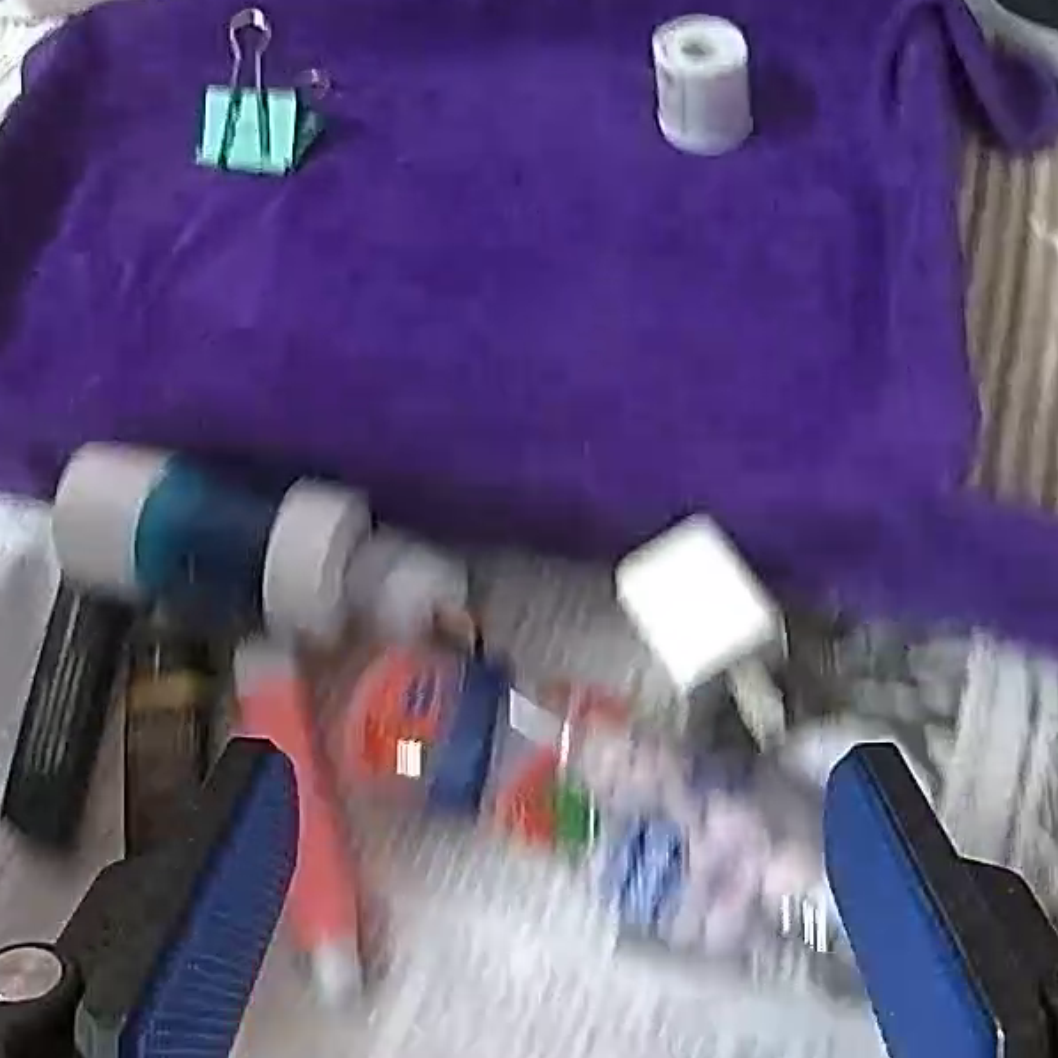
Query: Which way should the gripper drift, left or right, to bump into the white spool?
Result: Right.
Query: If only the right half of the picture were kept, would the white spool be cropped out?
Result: No.
